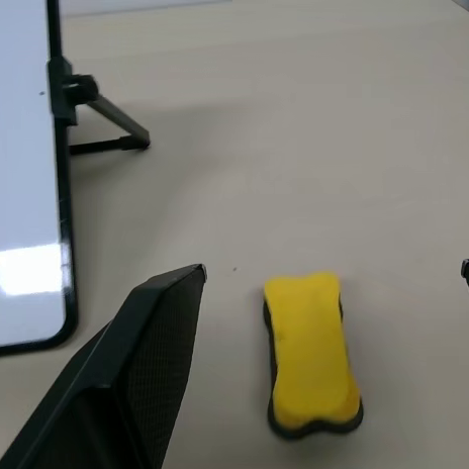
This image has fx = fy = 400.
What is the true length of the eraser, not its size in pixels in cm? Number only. 7.0
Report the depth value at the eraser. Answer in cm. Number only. 17.0
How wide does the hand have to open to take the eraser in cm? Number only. 3.3
